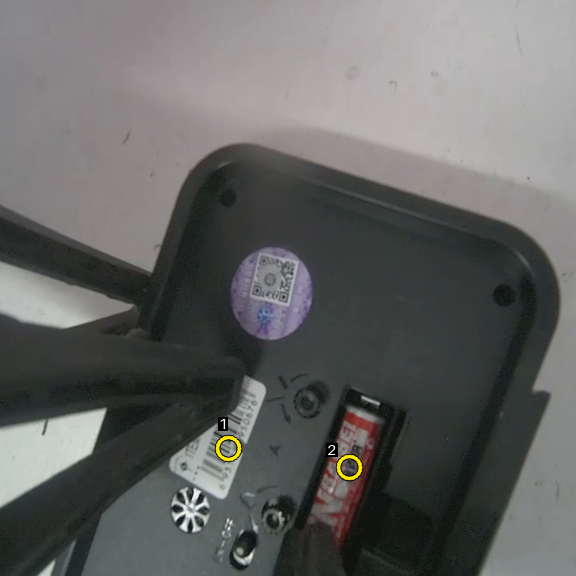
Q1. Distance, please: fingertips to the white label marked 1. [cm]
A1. about 2.8 cm

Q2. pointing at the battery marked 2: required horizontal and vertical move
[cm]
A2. right by 2.1 cm, up by 1.3 cm

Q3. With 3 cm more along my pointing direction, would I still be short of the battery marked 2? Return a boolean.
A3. false

